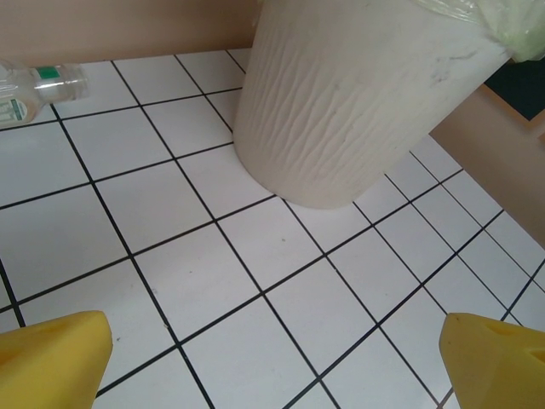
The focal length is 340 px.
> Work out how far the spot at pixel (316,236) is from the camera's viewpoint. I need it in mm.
429 mm
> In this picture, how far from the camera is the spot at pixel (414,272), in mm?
450 mm
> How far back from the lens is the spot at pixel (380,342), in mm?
375 mm
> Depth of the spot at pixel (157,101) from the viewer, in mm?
470 mm
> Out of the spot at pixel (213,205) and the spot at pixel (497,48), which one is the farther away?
the spot at pixel (213,205)
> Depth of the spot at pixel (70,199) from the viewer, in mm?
350 mm
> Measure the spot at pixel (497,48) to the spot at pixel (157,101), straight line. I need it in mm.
397 mm
